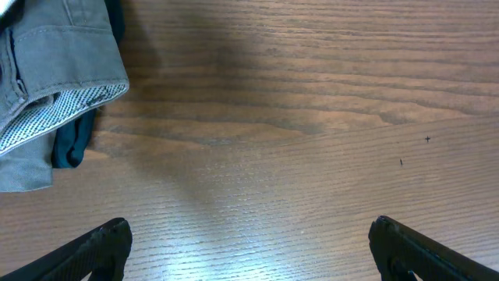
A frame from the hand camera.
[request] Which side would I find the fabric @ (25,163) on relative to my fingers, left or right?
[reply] left
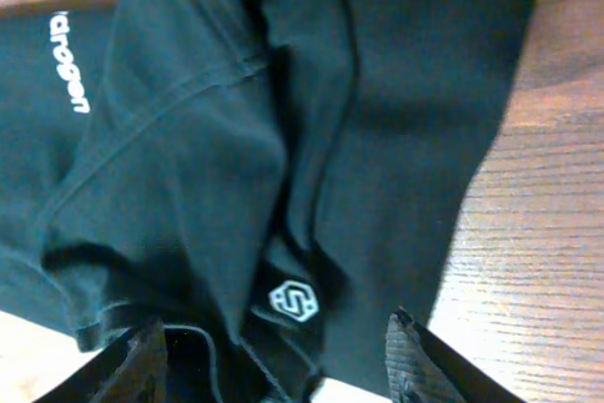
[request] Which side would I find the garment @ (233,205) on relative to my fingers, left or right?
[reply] left
